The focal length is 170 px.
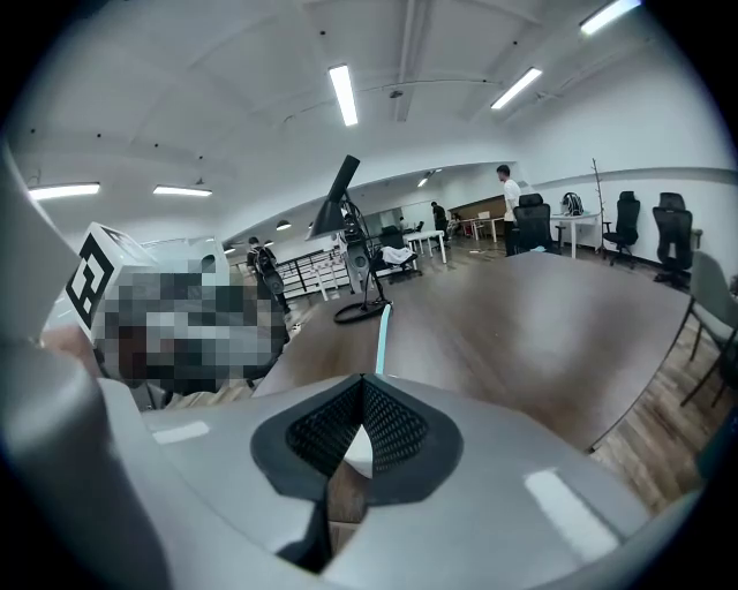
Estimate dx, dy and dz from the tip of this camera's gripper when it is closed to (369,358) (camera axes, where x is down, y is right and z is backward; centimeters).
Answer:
(9.3, 1.1, -25.8)

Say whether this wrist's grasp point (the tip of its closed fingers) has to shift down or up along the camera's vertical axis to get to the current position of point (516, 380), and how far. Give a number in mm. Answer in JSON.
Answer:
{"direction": "down", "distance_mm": 81}

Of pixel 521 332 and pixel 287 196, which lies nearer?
pixel 521 332

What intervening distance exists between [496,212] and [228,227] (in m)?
7.59

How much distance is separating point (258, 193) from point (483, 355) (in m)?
4.93

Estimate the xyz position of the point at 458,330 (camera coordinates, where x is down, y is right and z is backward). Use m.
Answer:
(0.087, 0.205, -0.365)

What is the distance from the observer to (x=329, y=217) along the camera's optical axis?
50.8cm

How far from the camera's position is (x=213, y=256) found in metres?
0.76

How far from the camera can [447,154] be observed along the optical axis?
3.05 metres

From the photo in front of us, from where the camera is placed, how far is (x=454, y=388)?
0.23 meters

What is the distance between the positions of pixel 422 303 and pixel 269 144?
179.89 inches

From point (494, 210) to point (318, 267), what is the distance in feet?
17.17

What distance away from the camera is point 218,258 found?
379.8 centimetres

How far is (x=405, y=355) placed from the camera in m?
0.34

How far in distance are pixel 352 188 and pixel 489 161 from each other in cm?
323.8

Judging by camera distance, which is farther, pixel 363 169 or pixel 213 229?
pixel 213 229

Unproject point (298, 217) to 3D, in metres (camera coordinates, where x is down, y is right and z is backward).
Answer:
(-2.095, -1.952, -4.502)

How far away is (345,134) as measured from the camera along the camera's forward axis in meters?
2.95

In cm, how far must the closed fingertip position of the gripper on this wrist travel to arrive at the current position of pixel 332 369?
29.0

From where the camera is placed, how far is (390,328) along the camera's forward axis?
1.504ft

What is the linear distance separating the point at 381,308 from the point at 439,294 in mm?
209

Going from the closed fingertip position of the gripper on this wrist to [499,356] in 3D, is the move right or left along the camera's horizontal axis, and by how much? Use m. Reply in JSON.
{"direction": "right", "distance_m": 0.240}

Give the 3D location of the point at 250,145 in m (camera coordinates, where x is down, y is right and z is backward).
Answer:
(-3.081, -2.461, -2.618)

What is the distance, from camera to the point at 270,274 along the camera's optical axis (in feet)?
9.60

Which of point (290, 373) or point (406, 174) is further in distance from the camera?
point (406, 174)

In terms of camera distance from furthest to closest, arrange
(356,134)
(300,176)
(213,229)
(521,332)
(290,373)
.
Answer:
(213,229) → (300,176) → (356,134) → (290,373) → (521,332)

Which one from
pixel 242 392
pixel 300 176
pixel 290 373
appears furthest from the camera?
pixel 300 176
